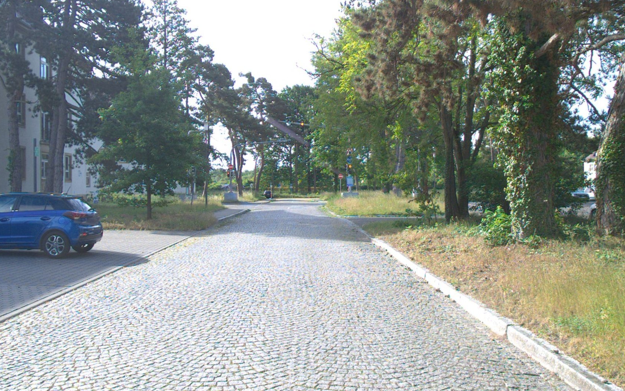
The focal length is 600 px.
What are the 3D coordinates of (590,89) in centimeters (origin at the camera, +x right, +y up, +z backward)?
(995, 361, -2141)

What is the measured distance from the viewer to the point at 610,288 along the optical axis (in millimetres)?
6642

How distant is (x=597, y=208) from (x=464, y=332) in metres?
7.57

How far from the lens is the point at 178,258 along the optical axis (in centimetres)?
1426

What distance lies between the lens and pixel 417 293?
9149mm

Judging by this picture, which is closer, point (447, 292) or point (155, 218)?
point (447, 292)

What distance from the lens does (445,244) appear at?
45.4 feet

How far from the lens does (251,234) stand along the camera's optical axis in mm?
20958

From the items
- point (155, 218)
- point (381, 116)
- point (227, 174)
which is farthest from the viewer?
point (227, 174)

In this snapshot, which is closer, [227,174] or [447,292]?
[447,292]

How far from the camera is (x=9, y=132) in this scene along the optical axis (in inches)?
1518

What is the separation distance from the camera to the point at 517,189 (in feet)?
38.3

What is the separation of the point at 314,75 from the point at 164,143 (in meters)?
7.45

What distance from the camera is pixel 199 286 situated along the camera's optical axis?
9.59 metres

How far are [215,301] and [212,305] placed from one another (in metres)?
0.32

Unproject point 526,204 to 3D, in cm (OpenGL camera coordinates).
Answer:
(413, -17, -1157)

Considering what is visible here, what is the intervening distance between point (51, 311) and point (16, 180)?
2848 centimetres

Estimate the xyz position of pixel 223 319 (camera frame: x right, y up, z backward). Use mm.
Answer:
(-1065, -1412, -7109)

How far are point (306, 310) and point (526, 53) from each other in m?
6.87

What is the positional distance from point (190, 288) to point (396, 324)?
3.95 meters

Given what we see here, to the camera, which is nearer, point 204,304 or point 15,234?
point 204,304

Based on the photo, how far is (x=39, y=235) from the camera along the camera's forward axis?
13999 mm

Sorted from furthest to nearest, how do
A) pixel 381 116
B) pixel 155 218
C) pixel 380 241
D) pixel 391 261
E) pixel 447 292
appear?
pixel 155 218 → pixel 381 116 → pixel 380 241 → pixel 391 261 → pixel 447 292
